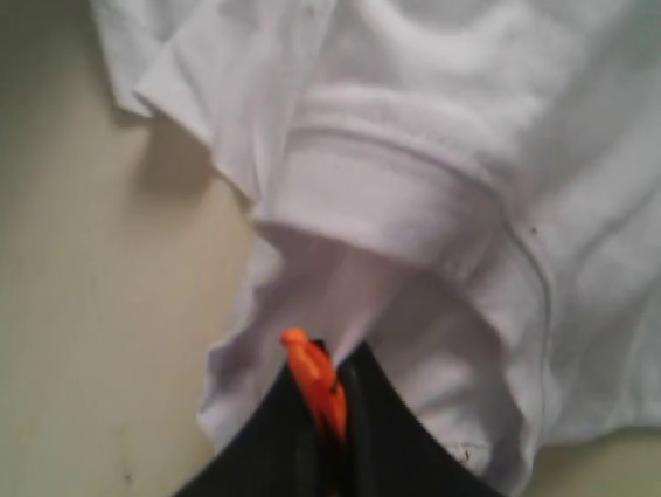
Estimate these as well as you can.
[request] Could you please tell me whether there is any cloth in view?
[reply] Yes, there is cloth in view.
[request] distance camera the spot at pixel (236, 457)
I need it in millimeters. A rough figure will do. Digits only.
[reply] 76
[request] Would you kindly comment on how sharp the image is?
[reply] The image is rather soft and blurry.
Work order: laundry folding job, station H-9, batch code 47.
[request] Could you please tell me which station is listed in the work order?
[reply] Station H-9
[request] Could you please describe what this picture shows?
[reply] A close-up from above shows rumpled white fabric on a pale beige surface, with a dark gripper and a bright orange piece at the bottom edge.
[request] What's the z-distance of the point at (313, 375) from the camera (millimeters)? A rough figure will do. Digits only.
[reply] 96
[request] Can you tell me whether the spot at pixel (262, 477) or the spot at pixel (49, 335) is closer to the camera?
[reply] spot at pixel (262, 477)
